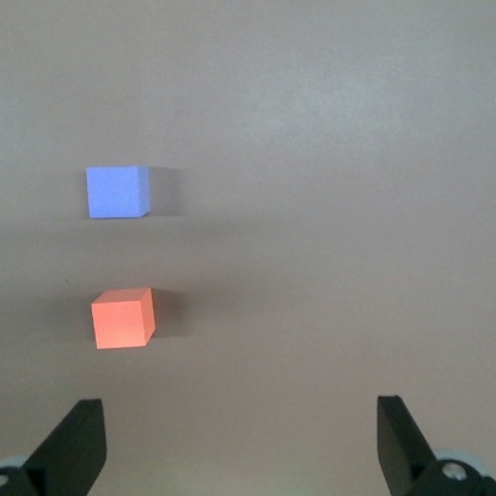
**Question:** What would it take, sideways and vertically, for the arm to point at the small light sky-blue matte cube at (118, 190)?
(A) 7 inches to the left and 3 inches down
(B) 7 inches to the right and 3 inches up
(C) 7 inches to the right and 3 inches down
(D) 7 inches to the left and 3 inches up
**Answer:** D

**Question:** Moving forward 7.3 inches along where it's aimed, does the hand stay short of the small light sky-blue matte cube at (118, 190)?
(A) Yes
(B) No
**Answer:** A

**Question:** The orange block at (123, 313), left or right of the fingertips, and how much?
(A) 7 inches to the right
(B) 7 inches to the left
**Answer:** B

**Question:** how far ahead along the gripper direction is the orange block at (123, 313)
(A) 27 inches
(B) 16 inches
**Answer:** B

